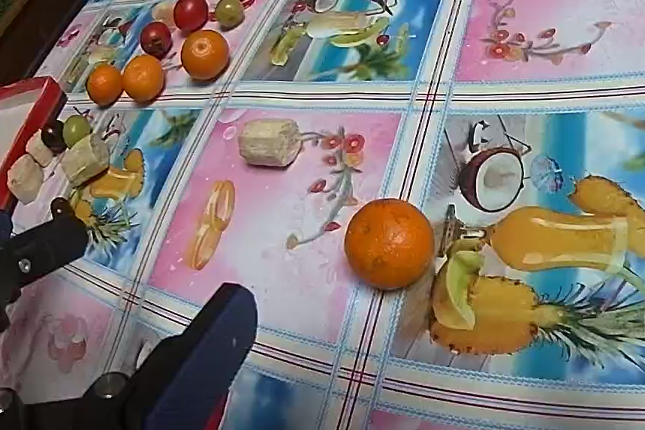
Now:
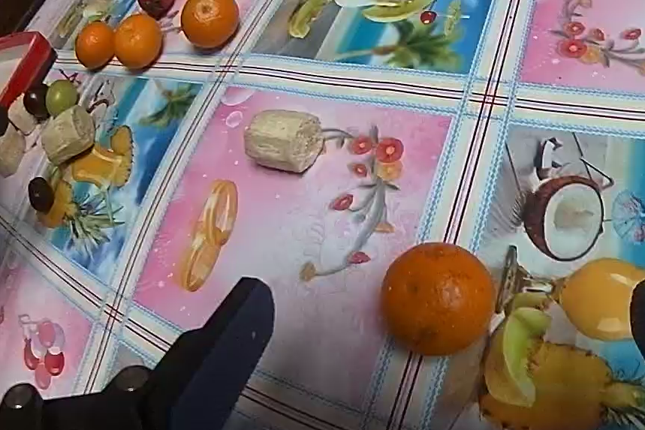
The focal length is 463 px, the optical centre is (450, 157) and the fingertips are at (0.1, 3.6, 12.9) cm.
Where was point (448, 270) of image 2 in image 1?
[392, 212]
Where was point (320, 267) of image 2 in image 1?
[301, 237]
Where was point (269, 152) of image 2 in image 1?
[258, 150]
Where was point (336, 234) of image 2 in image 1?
[314, 210]
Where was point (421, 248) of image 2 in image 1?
[374, 202]
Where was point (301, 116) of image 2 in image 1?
[282, 121]
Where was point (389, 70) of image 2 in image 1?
[352, 84]
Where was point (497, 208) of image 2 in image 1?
[438, 178]
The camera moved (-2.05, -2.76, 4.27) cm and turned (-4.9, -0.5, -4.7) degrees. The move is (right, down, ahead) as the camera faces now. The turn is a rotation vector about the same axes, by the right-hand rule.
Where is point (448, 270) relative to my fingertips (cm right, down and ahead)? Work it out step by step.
Same point in image 1: (392, 212)
Lens distortion: small
With the camera's turn undone = (392, 212) rotated by (4.9, 0.5, 4.7) degrees = (394, 167)
Disparity in y = 167 - 270 = -103 px
Pixels from centre = 167 - 157 = 10 px
Depth = (focal length · move down - pixels from centre · move ahead) / disparity = (463 · (-2.76) - 10 · 4.27) / (-103) = (-1277.88 - 42.7) / (-103) = -1320.58 / (-103) = 12.8 cm
Right of the camera = (x - centre x) · depth / focal length = (448 - 450) · 12.8 / 463 = -0.1 cm
Down from the camera = (y - centre y) · depth / focal length = (270 - 157) · 12.8 / 463 = 3.1 cm
From the fingertips = (right, down, depth) - fingertips = (-0.1, 3.1, 12.8) - (0.1, 3.6, 12.9) = (-0.2, -0.5, -0.1) cm
Between the fingers? yes
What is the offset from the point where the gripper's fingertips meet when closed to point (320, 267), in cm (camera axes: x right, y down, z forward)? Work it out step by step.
Same point in image 1: (301, 237)
Lens distortion: small
With the camera's turn undone = (301, 237) rotated by (4.9, 0.5, 4.7) degrees = (303, 185)
Disparity in y = 185 - 267 = -82 px
Pixels from centre = 185 - 157 = 28 px
Depth = (focal length · move down - pixels from centre · move ahead) / disparity = (463 · (-2.76) - 28 · 4.27) / (-82) = (-1277.88 - 119.56) / (-82) = -1397.44 / (-82) = 17.0 cm
Right of the camera ≈ -5.0 cm
Down from the camera ≈ 4.3 cm
From the fingertips = (right, down, depth) - fingertips = (-5.0, 4.3, 17.0) - (0.1, 3.6, 12.9) = (-5.1, 0.7, 4.1) cm
Between the fingers? no
